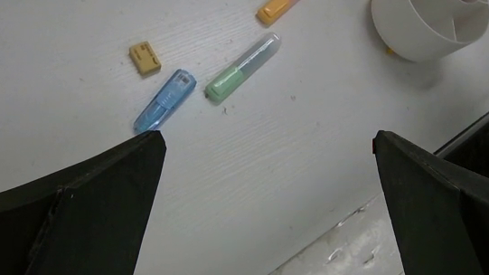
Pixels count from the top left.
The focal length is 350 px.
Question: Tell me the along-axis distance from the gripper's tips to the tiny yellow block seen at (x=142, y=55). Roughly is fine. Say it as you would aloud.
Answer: Eight inches.

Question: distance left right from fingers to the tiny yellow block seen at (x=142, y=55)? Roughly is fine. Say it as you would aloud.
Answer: Left six inches.

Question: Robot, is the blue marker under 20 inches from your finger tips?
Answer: Yes.

